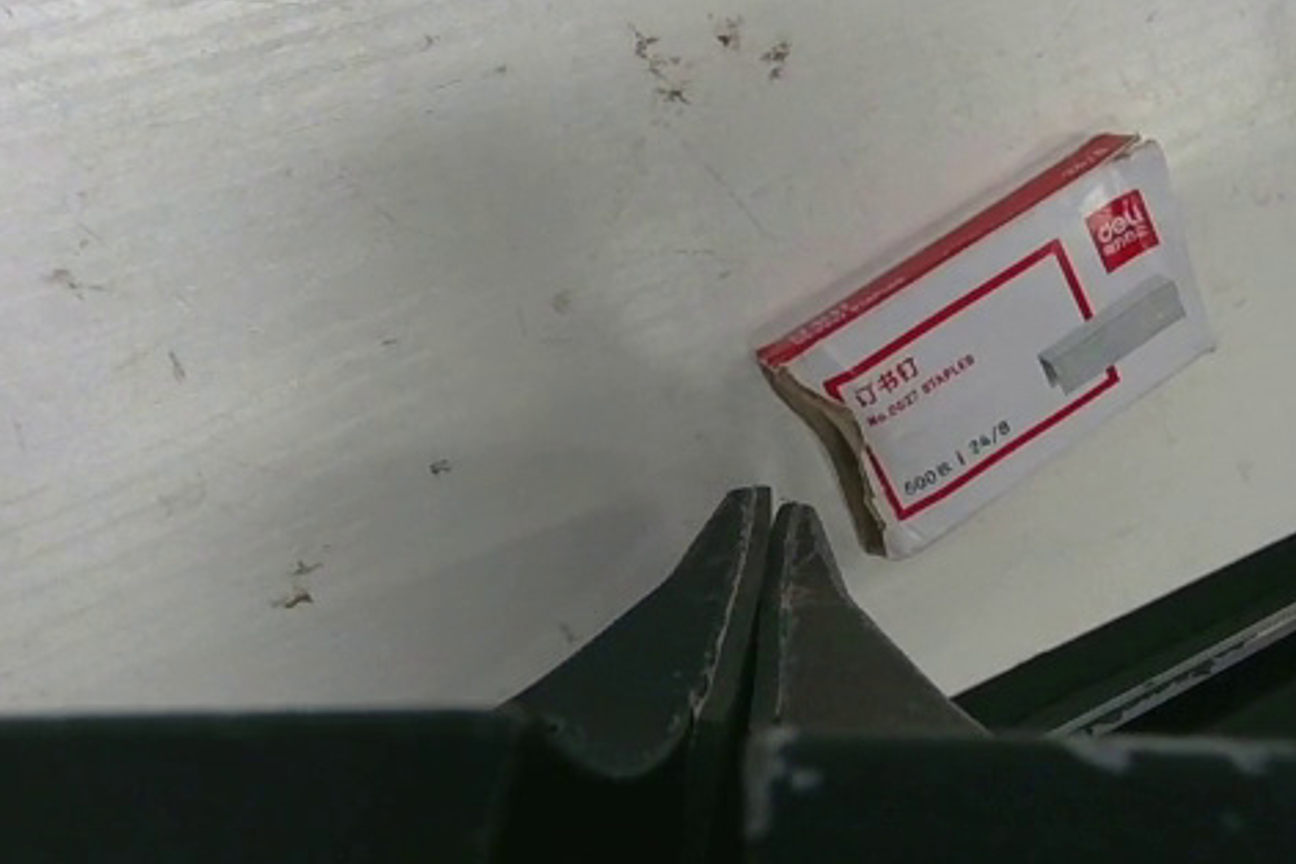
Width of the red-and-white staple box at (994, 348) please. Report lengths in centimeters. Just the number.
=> 4.1
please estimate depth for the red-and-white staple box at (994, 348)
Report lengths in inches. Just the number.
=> 6.4
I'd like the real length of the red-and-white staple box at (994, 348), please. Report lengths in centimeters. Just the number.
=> 6.6
